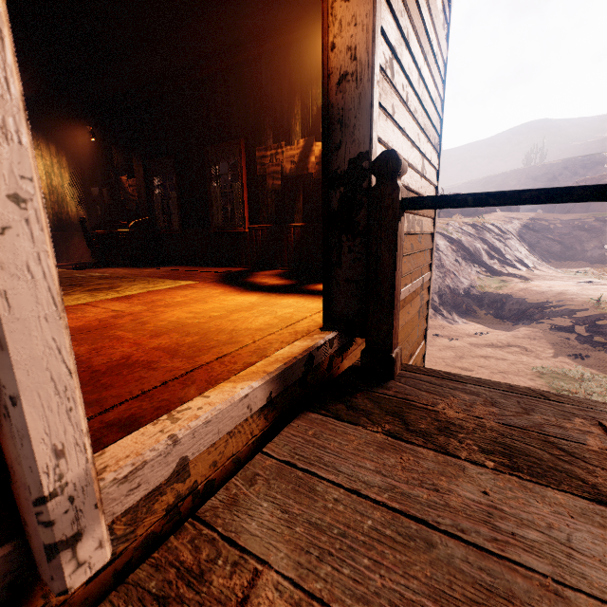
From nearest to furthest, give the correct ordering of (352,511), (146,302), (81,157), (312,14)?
(352,511) < (146,302) < (312,14) < (81,157)

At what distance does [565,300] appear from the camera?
17.5m

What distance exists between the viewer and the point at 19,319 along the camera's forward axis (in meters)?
0.47

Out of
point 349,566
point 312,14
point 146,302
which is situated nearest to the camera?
point 349,566

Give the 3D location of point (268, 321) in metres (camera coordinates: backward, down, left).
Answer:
(-2.35, 0.14, 0.27)

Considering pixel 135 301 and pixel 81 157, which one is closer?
pixel 135 301

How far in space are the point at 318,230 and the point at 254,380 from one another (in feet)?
14.7

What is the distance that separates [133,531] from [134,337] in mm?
1485

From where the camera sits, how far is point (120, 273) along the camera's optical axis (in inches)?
228

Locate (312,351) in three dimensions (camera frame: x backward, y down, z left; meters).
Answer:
(-1.55, 0.24, -0.05)

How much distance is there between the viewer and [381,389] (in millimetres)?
1569

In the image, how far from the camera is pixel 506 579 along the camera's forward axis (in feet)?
2.30

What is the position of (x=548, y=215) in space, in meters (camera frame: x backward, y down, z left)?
(-37.97, -10.98, -30.67)

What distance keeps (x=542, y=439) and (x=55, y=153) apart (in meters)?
11.8

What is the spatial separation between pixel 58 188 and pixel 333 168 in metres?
10.2

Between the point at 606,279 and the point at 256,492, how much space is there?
3051 cm

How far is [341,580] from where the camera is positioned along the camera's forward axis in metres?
0.70

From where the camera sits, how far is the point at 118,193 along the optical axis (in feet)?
27.2

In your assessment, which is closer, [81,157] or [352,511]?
[352,511]

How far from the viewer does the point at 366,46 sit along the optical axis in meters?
1.60

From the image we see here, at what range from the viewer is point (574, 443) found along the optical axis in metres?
1.14

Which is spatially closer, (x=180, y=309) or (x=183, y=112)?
(x=180, y=309)

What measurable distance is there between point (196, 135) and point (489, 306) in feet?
69.0
